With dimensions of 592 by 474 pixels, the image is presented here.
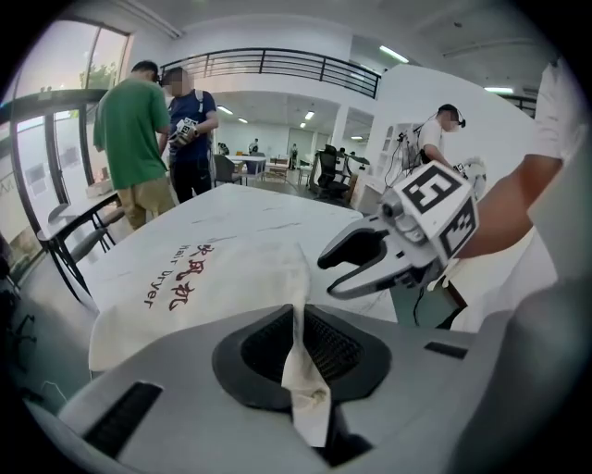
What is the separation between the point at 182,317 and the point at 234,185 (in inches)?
26.15

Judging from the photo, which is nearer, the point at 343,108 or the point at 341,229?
the point at 341,229

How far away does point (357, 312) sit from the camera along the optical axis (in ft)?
0.73

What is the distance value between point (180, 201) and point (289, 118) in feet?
16.64

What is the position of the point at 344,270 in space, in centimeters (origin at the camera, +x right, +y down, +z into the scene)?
(11.0, 8.1, 30.6)

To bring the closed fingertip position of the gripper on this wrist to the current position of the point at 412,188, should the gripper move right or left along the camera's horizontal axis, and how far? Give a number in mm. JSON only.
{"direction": "right", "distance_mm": 122}

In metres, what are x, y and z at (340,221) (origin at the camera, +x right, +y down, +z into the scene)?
(0.164, -0.052, 0.506)

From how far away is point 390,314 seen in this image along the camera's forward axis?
221 mm

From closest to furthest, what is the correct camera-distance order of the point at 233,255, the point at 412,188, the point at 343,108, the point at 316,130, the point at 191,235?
the point at 412,188 < the point at 233,255 < the point at 191,235 < the point at 343,108 < the point at 316,130

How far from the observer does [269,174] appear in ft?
14.38

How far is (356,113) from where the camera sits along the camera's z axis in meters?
2.96

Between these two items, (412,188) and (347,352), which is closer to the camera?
(347,352)

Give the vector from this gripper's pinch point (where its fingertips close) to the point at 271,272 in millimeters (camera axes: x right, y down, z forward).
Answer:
(-52, 10, 124)

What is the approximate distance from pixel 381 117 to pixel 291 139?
128.35 inches

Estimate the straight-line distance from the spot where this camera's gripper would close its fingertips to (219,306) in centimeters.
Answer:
13.9

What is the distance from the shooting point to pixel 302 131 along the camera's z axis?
4.49 meters

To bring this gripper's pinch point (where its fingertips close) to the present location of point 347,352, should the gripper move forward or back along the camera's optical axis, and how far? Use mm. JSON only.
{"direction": "back", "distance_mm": 46}

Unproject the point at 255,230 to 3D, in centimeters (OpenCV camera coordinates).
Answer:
(-11.5, -1.3, 38.0)

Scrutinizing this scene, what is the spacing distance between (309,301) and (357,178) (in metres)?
3.17

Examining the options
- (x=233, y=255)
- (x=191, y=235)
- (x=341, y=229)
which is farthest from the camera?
(x=341, y=229)

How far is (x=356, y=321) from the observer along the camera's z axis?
73 mm

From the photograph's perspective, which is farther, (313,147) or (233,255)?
(313,147)

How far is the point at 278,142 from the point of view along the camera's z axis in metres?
4.79

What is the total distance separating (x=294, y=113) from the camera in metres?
4.02

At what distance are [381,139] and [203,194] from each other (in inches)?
139.87

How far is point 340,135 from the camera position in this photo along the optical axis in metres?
3.18

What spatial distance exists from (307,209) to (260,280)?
385mm
